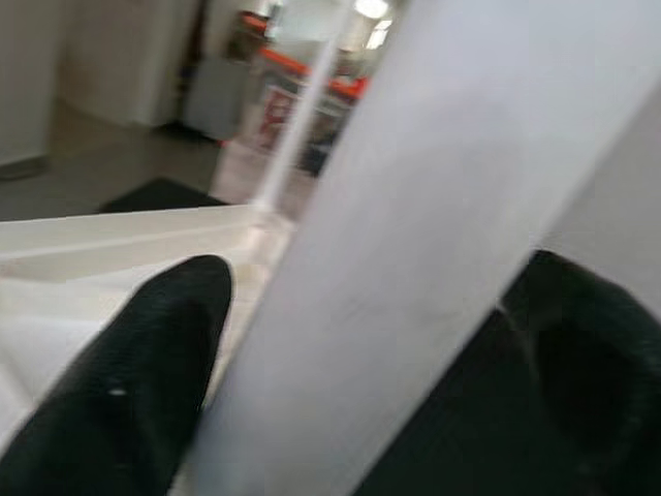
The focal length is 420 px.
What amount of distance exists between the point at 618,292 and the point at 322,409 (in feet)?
0.181

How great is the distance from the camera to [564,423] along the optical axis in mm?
72

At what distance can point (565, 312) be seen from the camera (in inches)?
2.83

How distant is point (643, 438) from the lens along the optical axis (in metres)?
0.061

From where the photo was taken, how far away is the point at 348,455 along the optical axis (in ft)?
0.226

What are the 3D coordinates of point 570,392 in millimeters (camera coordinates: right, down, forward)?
(41, 24, 70)

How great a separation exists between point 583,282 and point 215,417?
2.77 inches

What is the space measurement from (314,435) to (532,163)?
5.4 cm

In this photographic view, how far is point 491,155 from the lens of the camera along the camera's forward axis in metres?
0.061

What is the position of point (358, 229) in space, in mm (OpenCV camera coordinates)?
(5, -3, 66)

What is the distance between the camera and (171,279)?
76 millimetres

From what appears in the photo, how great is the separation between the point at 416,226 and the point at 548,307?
3.4 cm

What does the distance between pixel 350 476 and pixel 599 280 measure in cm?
5.7

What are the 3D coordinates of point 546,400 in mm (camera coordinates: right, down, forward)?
(40, 28, 76)

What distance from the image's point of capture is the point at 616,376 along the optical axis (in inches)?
2.49

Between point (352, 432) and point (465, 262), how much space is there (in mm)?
33

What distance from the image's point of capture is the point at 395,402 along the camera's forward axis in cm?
6.8

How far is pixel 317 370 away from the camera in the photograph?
66 millimetres
